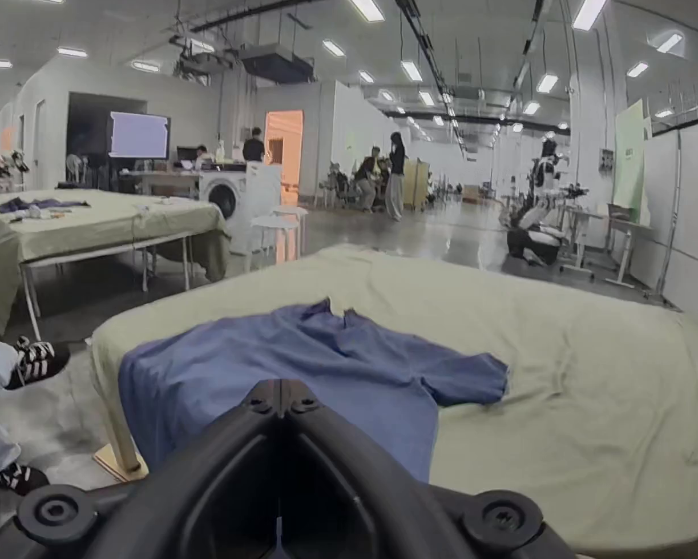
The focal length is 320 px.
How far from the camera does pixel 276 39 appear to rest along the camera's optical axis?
6609mm

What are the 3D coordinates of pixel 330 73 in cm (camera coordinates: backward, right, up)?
(-782.8, -30.8, 570.1)

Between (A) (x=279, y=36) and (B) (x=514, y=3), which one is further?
(A) (x=279, y=36)

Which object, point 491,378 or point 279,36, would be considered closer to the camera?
point 491,378

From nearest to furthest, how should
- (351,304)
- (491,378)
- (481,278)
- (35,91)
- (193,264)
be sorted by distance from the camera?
(491,378)
(351,304)
(481,278)
(193,264)
(35,91)

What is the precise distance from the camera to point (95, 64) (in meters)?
3.987

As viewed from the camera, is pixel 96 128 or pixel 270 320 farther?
pixel 96 128

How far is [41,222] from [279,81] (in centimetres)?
744.8

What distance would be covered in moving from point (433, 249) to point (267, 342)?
154.84 inches

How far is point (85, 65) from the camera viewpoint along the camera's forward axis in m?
3.806

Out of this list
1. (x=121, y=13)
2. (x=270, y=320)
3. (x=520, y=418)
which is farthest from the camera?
(x=121, y=13)

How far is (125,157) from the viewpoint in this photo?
4.420 metres

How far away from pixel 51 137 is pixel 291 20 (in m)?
6.454

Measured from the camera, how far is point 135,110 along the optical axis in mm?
5175

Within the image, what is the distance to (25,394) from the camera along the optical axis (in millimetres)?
700

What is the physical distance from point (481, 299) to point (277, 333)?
645mm

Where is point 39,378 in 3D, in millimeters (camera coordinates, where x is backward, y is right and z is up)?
(-553, -776, -295)

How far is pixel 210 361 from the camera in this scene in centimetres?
44.9

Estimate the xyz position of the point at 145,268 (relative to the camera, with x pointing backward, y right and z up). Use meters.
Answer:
(-1.708, -1.232, 0.043)

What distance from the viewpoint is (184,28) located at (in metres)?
4.533

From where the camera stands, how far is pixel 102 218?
1077 mm

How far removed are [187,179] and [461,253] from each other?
3348mm

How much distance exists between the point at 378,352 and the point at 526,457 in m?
0.302
